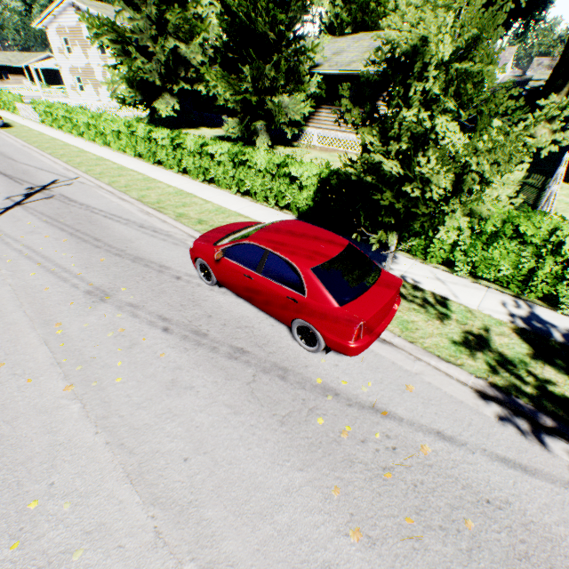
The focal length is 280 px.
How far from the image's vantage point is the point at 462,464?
3.79 metres

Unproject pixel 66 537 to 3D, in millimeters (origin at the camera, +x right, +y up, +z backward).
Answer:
(-2369, -2745, -3088)

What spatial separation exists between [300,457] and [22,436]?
12.5ft

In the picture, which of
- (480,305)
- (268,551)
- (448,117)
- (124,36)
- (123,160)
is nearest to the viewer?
(268,551)

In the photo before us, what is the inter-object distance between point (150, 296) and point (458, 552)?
21.4 feet

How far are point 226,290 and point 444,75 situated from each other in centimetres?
548

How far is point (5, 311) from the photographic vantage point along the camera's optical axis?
19.4 feet

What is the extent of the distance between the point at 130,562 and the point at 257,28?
2096 cm

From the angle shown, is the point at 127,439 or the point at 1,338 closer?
the point at 127,439

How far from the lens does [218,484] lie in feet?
11.5

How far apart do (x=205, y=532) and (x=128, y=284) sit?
539 centimetres

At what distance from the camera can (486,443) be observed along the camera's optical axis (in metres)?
4.02

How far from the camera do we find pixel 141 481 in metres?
3.53

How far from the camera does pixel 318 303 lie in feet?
15.3

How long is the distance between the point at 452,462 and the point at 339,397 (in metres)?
1.66

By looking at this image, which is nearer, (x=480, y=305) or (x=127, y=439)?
(x=127, y=439)

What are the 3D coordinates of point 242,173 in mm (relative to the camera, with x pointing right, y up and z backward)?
(-1628, 4268, -10969)

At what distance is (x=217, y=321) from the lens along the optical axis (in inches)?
231

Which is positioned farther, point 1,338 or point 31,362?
point 1,338

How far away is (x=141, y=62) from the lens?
20.5 metres

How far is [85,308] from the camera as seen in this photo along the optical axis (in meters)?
6.07

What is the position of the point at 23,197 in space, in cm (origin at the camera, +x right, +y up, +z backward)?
(-1024, 340, -1116)

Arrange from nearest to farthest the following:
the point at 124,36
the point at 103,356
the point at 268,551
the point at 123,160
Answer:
the point at 268,551, the point at 103,356, the point at 123,160, the point at 124,36
